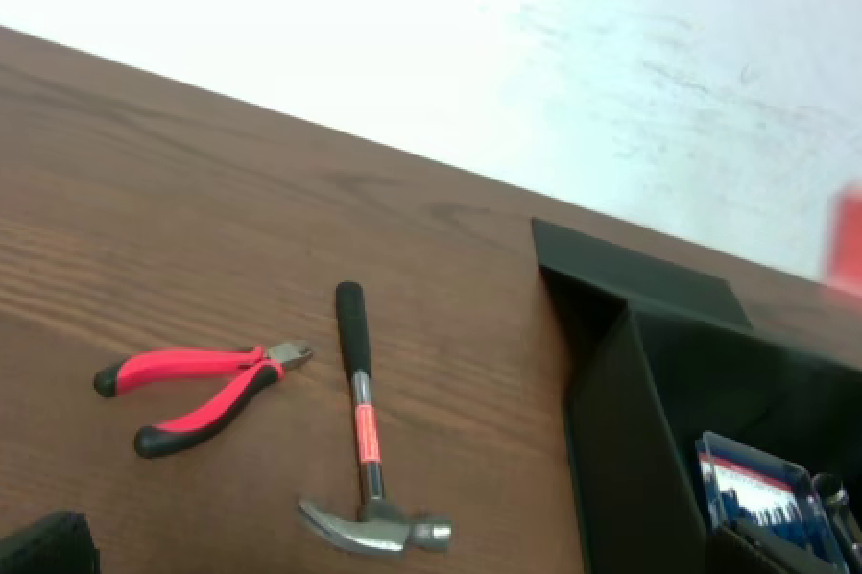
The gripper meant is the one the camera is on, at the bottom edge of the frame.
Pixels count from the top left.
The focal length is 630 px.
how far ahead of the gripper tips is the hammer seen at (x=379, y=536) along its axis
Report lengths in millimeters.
~128 mm
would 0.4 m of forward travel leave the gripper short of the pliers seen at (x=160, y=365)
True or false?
false
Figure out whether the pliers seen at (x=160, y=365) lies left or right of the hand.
left
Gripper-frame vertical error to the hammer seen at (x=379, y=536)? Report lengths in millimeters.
down by 123 mm
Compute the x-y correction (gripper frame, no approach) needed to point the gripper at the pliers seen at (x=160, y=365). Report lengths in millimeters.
left by 115 mm; down by 74 mm
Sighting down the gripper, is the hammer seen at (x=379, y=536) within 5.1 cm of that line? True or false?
false
